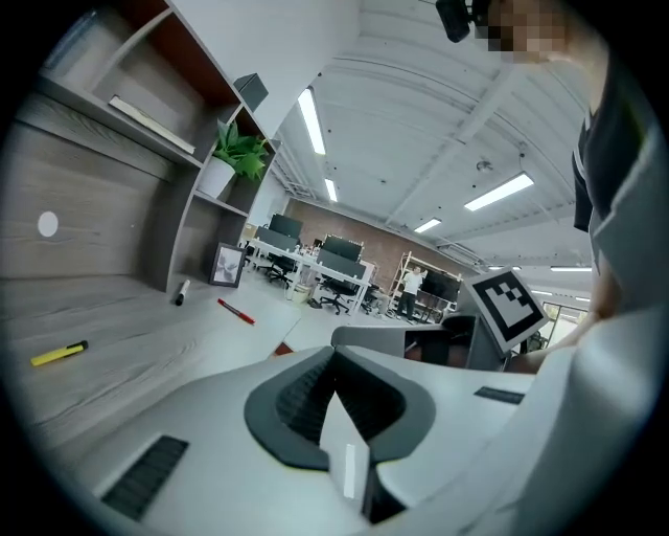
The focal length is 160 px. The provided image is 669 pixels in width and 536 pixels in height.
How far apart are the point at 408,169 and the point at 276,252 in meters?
2.72

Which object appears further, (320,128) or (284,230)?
(284,230)

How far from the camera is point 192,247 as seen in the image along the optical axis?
46.3 centimetres

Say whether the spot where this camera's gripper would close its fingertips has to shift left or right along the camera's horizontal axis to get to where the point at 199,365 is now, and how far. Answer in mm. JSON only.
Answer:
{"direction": "left", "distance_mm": 224}

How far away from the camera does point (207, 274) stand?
1.731 feet

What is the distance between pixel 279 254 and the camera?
8.477ft

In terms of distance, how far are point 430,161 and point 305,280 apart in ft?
9.40

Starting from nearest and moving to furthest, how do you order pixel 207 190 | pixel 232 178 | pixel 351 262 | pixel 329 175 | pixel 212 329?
pixel 212 329 < pixel 207 190 < pixel 232 178 < pixel 351 262 < pixel 329 175

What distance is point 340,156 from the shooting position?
2.74m

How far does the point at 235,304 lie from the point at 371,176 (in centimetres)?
347.2

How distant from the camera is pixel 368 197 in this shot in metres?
4.00

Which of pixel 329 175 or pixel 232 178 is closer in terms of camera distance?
pixel 232 178

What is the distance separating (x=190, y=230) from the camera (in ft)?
1.42

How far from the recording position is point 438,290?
406.2 centimetres

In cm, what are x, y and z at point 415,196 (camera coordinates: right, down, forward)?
(181.3, -150.2, 306.3)

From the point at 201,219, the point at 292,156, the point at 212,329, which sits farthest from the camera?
the point at 292,156

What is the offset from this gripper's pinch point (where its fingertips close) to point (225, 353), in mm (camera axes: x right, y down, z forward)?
(-210, 113, 131)

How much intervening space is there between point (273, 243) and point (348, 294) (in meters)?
1.64

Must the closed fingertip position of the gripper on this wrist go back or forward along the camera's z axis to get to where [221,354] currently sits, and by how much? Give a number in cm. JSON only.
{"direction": "forward", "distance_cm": 12.2}

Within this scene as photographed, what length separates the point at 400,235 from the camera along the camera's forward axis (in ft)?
14.68

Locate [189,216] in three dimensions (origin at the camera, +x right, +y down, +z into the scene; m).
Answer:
(-0.479, -0.163, 0.410)

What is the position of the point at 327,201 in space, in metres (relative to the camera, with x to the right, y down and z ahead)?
(-0.148, -1.913, 4.561)

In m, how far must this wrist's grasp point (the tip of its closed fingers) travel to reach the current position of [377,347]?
0.03

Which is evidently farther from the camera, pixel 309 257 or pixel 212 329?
pixel 309 257

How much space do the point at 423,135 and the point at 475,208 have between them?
1.36 metres

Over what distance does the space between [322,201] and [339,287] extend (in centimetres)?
289.1

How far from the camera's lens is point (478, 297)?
0.296ft
